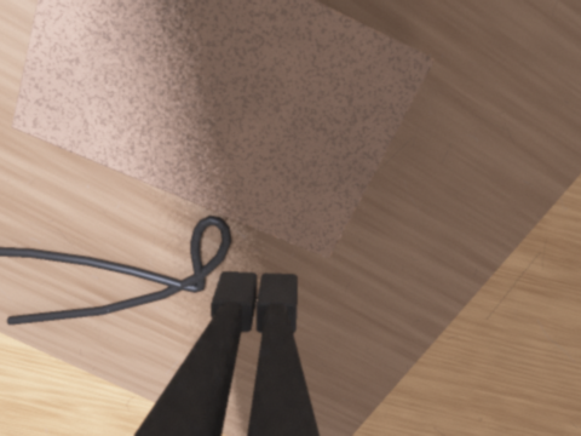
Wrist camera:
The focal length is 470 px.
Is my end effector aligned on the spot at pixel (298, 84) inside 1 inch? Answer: No.
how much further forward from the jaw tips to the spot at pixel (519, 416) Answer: 4.8 inches.
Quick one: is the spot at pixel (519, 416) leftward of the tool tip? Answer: No.
